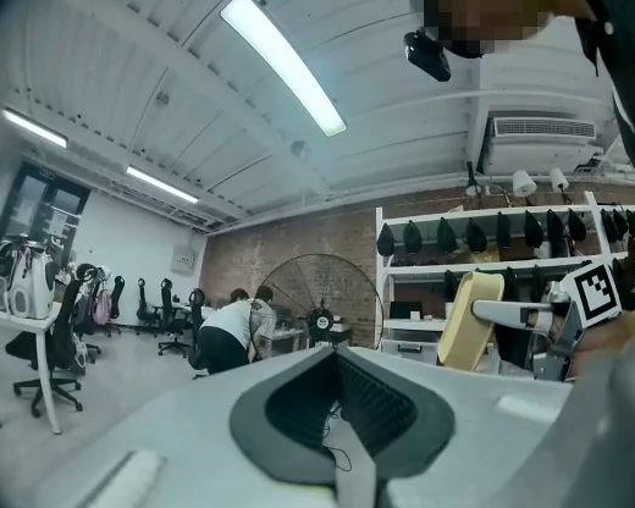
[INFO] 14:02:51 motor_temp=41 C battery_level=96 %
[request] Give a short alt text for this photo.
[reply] Gripper holding a yellow object in an office workshop
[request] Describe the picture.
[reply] A wide-angle view from a gripper shows a white table, another gripper holding a pale yellow object, and a workshop-like office with chairs, shelves, a large fan and people in the background.
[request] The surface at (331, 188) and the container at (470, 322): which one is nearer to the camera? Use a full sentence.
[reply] Of the two, the surface at (331, 188) and the container at (470, 322), the one nearest the camera is the container at (470, 322).
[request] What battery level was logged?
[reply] 96 %
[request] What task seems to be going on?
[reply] A gripper seems to be holding a pale yellow object above a white table.
